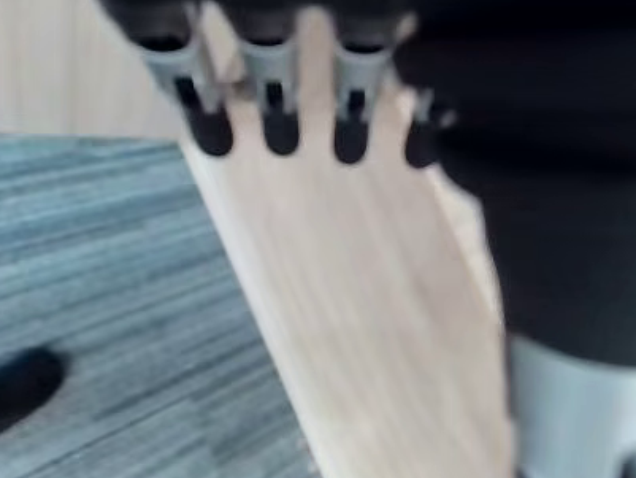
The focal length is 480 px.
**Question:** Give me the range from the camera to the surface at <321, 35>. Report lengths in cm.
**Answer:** approximately 45.6cm

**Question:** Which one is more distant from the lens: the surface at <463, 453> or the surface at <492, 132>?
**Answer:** the surface at <463, 453>

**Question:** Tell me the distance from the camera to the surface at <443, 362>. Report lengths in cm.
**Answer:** approximately 66.4cm

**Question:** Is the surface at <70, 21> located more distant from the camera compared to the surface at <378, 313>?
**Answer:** no

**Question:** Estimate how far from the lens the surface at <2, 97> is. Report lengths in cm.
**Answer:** approximately 44.1cm

